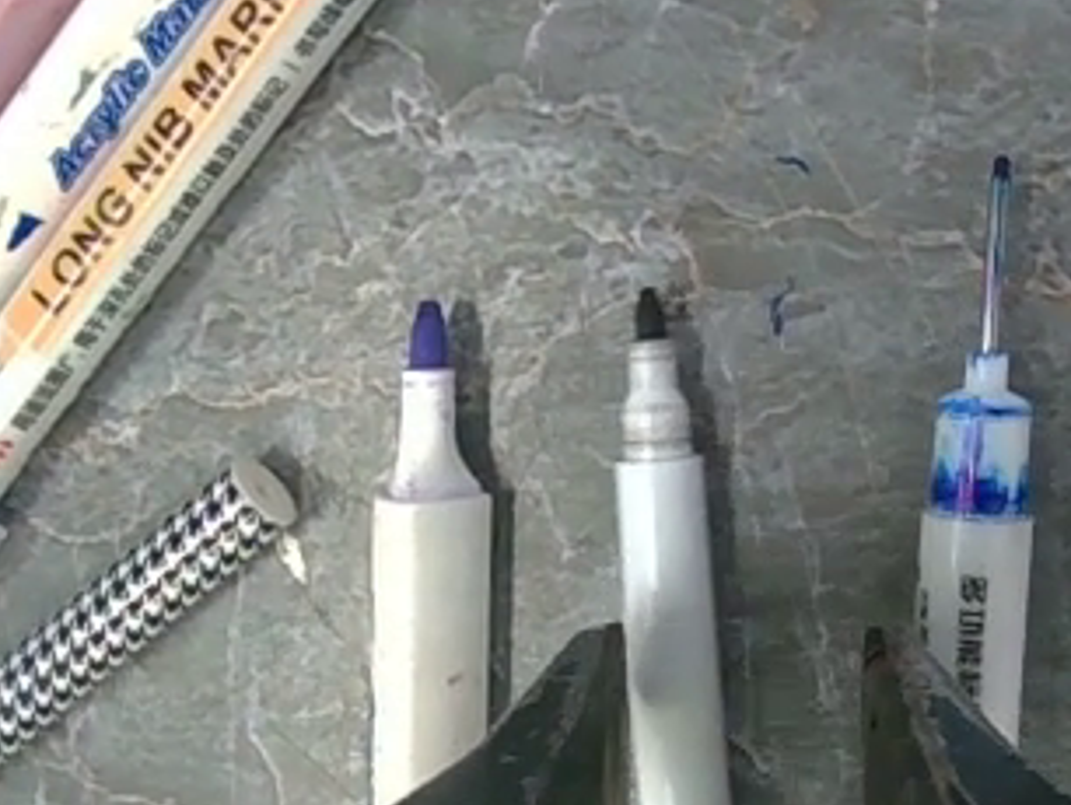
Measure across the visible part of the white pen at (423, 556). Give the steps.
Actual span ≈ 1.2 cm
Endpoints: (372, 556), (491, 556)
Span in pixels = 491 - 372 = 119 px
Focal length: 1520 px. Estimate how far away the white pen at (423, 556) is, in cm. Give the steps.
Distance = focal length × actual span / span in pixels = 1520 × 1.2 / 119 = 15.3 cm
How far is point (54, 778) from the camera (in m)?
0.177
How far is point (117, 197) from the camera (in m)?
0.157
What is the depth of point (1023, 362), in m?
0.155
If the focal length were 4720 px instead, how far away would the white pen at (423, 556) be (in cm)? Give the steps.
Distance = focal length × actual span / span in pixels = 4720 × 1.2 / 119 = 47.6 cm
